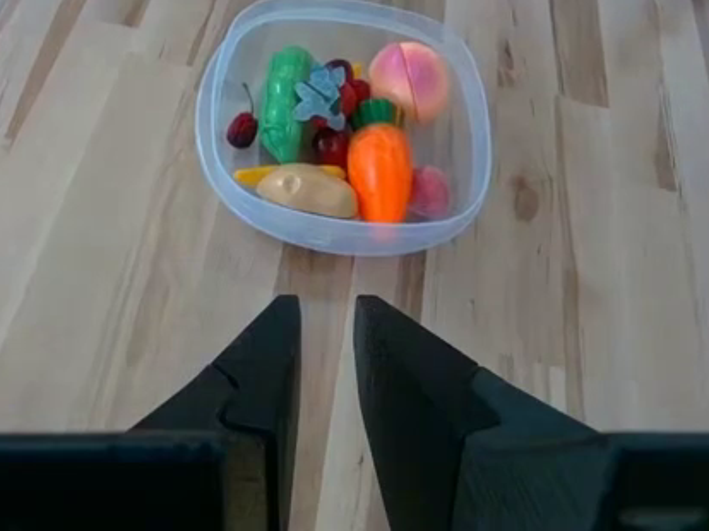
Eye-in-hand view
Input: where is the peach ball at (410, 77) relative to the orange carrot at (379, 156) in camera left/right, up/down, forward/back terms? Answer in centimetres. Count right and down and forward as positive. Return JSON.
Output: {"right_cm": 2.3, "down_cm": -5.2, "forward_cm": 2.6}
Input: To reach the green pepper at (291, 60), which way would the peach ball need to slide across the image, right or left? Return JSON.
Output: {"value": "left"}
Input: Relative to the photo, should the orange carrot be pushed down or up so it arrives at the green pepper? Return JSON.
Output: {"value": "up"}
